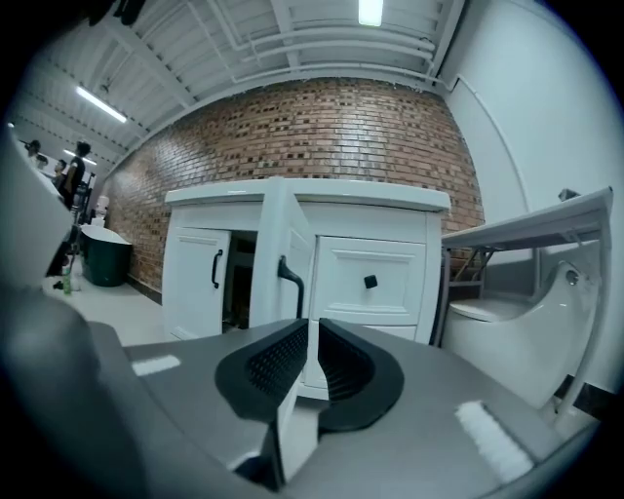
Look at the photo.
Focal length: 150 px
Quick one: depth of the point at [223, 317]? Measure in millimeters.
Somewhere near 411 mm.
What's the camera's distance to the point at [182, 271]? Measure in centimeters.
It's about 43.5 cm away.
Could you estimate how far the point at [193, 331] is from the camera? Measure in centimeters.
Its depth is about 41.0 cm.
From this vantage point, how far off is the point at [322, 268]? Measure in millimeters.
I'd estimate 363 mm.
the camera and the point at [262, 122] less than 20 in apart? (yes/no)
No
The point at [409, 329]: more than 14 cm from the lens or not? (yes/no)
Yes
